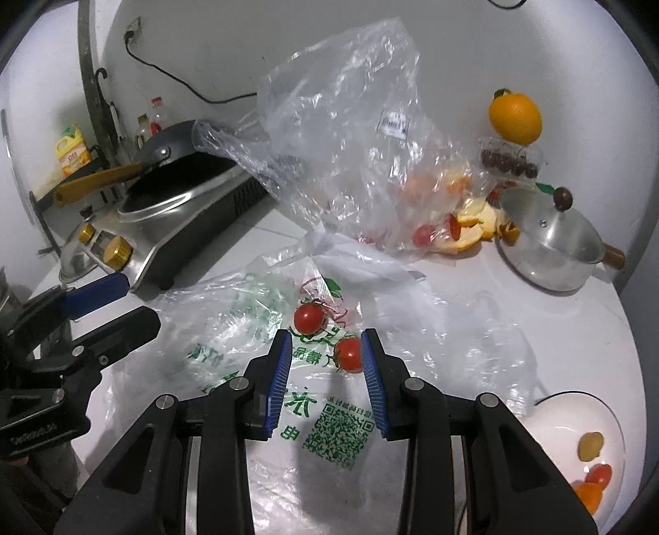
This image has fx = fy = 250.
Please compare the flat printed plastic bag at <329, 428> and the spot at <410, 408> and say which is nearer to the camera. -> the spot at <410, 408>
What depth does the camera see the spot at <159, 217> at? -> approximately 28.1 cm
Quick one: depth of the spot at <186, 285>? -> approximately 29.6 cm
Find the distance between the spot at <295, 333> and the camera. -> approximately 22.8 cm
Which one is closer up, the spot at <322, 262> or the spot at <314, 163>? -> the spot at <322, 262>
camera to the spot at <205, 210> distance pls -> approximately 28.6 cm
